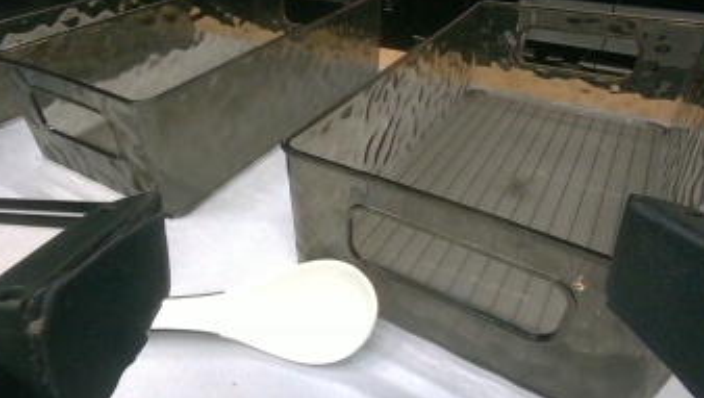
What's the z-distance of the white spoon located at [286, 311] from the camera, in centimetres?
19.4 cm
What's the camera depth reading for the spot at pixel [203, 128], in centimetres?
25.7 cm
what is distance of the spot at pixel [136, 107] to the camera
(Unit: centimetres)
21.8 cm
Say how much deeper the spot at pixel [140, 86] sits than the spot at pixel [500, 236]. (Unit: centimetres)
23.2 cm
